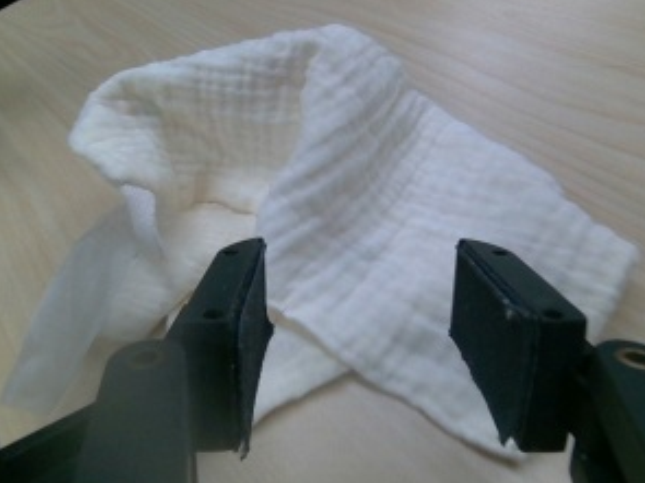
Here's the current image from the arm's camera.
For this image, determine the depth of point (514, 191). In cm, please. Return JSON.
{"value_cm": 19.8}
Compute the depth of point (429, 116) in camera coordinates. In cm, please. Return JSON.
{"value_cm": 23.0}
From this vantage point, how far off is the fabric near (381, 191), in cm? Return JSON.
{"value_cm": 20.9}
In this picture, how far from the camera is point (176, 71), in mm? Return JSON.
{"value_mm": 201}
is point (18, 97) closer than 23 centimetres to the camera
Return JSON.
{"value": false}
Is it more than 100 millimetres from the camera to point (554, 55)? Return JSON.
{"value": true}
